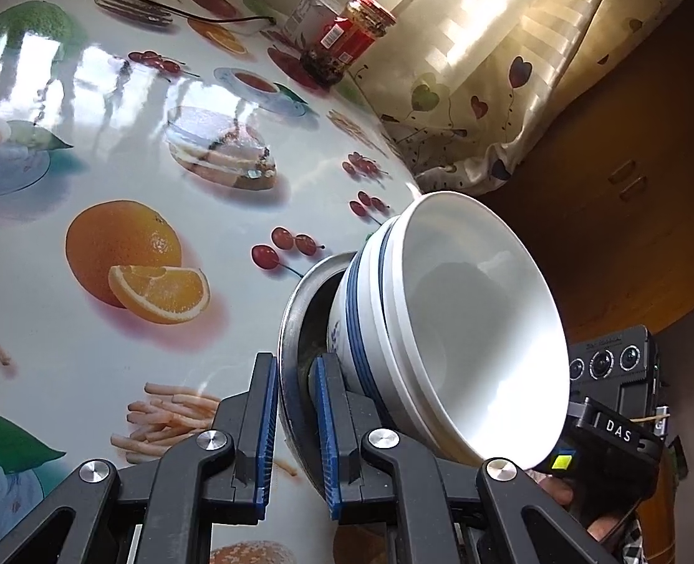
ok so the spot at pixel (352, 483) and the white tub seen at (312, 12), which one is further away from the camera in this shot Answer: The white tub seen at (312, 12)
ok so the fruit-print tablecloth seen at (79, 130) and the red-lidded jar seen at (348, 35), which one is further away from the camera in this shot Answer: The red-lidded jar
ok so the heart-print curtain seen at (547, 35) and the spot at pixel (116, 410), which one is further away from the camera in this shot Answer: The heart-print curtain seen at (547, 35)
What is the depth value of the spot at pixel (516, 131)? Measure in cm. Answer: 64.7 cm
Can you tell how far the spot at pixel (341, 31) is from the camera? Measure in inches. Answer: 16.2 in
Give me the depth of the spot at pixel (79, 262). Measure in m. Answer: 0.148 m
